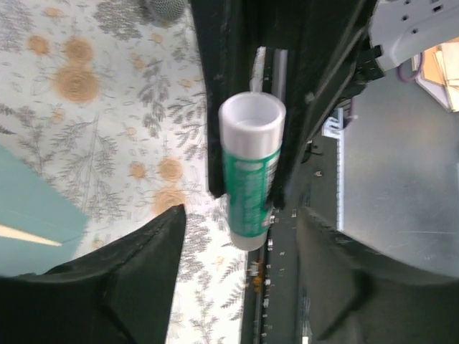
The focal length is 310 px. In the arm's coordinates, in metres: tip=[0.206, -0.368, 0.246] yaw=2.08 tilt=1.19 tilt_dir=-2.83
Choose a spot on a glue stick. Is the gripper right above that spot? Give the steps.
Glue stick: at (253, 111)
Going straight down, the gripper lands at: (238, 214)
Offset right in the image ≈ -0.023 m, ignoring height (the point only appears right of the landing spot because of the viewpoint)
Offset up in the image ≈ 0.023 m
Image right, in the arm's axes = (cos(yaw), sin(yaw)) = (cos(2.08), sin(2.08)) = (-0.487, 0.873)
Image up, in the arm's axes = (-sin(yaw), cos(yaw)) = (-0.873, -0.487)
Move = offset right · image right + offset up · image up = -0.023 · (-0.487, 0.873) + 0.023 · (-0.873, -0.487) = (-0.009, -0.031) m
Goal = tip + move = (0.206, -0.368) + (-0.009, -0.031) = (0.197, -0.399) m
Length of the move = √((-0.009)² + (-0.031)²) = 0.032 m
Lined up (within 0.02 m)? 0.032 ≥ 0.02, so no
